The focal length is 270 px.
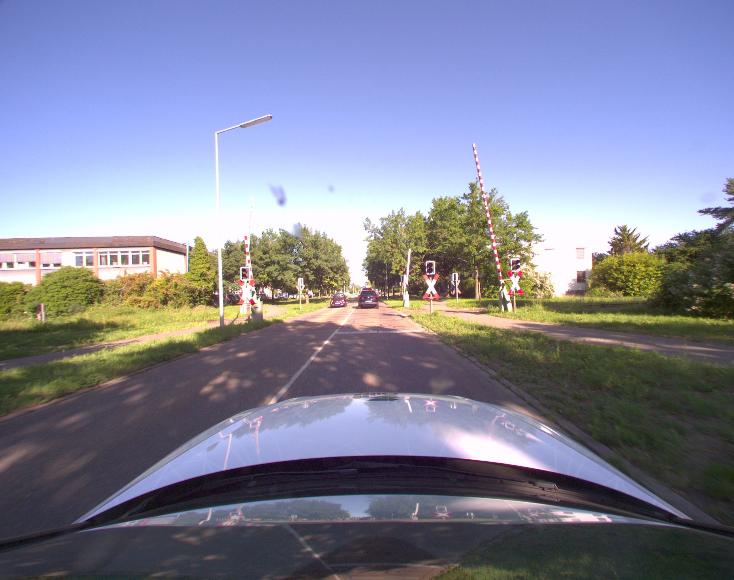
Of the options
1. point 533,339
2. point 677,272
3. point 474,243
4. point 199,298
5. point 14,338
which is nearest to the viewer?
point 533,339

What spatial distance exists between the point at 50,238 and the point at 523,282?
177 feet

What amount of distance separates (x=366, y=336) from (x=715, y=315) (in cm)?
1166

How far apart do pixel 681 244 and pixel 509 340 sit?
4479 centimetres

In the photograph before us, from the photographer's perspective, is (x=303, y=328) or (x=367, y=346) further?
(x=303, y=328)

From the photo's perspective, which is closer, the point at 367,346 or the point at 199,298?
the point at 367,346

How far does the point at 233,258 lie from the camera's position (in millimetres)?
34773

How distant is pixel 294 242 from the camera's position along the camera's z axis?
31.3m

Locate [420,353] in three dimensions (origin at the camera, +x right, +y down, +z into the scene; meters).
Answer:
(1.14, 1.52, 6.44)

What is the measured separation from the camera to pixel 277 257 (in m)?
34.5

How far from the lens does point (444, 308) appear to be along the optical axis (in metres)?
21.2

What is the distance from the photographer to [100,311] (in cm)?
2231

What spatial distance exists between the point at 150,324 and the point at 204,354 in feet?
35.1

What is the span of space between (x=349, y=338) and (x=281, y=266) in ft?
92.5

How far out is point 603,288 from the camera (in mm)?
34889

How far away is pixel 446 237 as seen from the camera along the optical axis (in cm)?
2951

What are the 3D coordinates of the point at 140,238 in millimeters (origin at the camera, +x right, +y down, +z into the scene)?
(-26573, -5639, 31541)

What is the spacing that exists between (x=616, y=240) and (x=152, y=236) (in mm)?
68338

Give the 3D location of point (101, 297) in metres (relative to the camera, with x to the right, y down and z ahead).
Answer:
(-23.22, 0.77, 23.57)

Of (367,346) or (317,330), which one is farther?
(317,330)

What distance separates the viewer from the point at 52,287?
2104 cm

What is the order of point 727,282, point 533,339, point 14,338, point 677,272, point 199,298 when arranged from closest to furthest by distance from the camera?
point 533,339 < point 727,282 < point 677,272 < point 14,338 < point 199,298

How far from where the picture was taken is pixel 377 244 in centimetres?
3239
